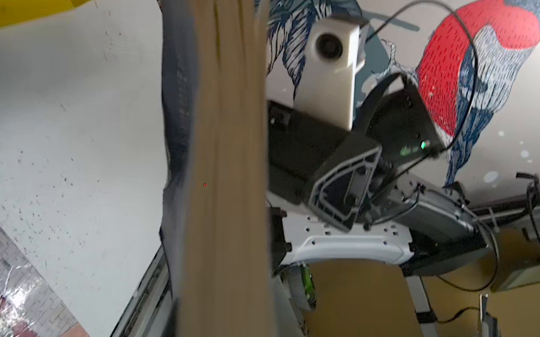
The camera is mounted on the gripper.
**Camera distance of the spot at x=77, y=125?**
Approx. 16.9 inches.

**Report the point-to-point distance between the spot at x=380, y=116 and the spot at x=136, y=30.**
Approx. 17.4 inches.

**Could you estimate how far the spot at x=380, y=116 is from the camera?**
Approx. 14.7 inches.

**Taking 44 inches as the threshold, is the spot at x=136, y=30 beyond it from the camera? (Y/N)**
N.

**What depth does the camera see the spot at x=13, y=23 at?**
Approx. 14.1 inches.

